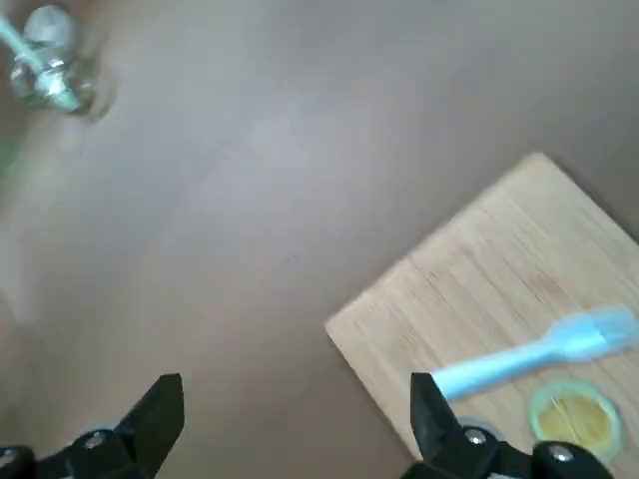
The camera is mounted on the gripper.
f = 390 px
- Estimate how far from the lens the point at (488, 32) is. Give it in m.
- About 0.324m
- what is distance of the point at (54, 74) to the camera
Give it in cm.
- About 52.9cm
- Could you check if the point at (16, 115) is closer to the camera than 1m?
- Yes
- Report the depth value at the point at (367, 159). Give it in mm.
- About 373mm
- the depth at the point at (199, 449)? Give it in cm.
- About 47.3cm
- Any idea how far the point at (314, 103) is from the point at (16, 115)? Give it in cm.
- About 54.6cm
